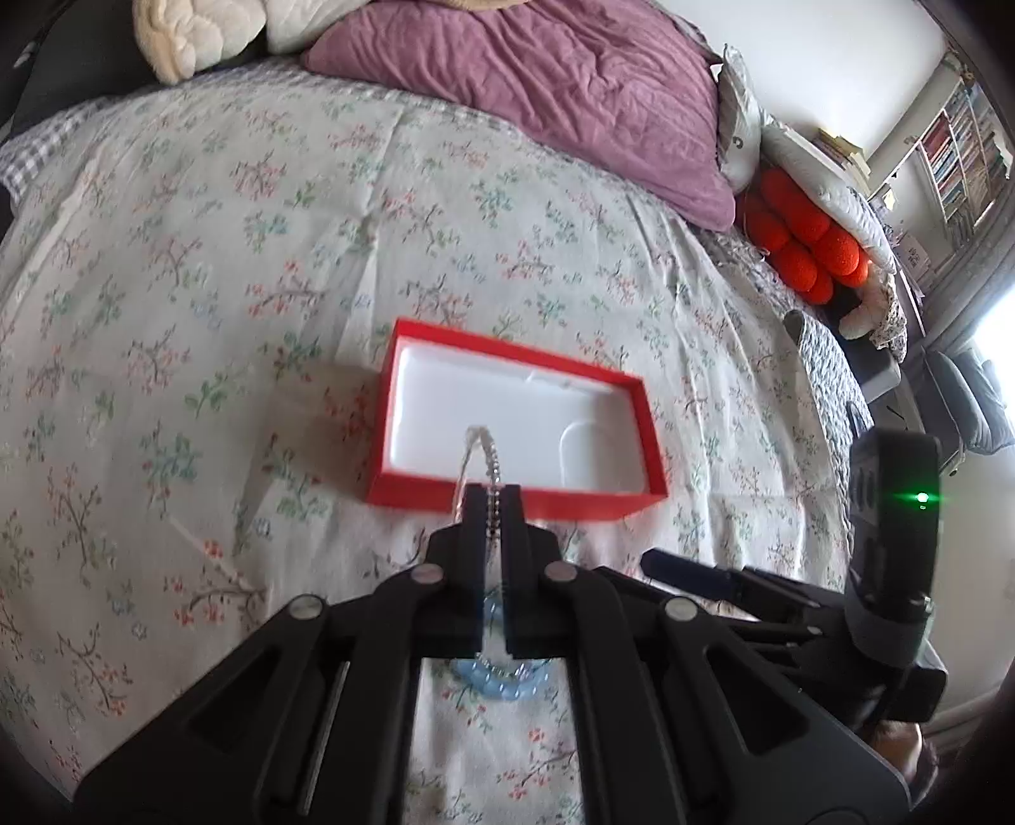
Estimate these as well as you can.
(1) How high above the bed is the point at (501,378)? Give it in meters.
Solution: Approx. 0.027 meters.
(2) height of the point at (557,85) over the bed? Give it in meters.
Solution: Approx. 0.102 meters.
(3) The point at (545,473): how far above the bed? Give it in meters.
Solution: Approx. 0.026 meters.
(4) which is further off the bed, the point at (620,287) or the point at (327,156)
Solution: The point at (327,156).
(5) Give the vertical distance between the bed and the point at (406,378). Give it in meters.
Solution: Approx. 0.030 meters.
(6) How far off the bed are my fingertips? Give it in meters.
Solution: Approx. 0.096 meters.
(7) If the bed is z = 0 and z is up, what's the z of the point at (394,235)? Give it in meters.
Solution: Approx. 0.000 meters.
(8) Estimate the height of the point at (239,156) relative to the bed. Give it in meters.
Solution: Approx. 0.017 meters.
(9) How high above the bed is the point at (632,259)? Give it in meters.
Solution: Approx. 0.017 meters.
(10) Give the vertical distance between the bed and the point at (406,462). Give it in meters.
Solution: Approx. 0.029 meters.
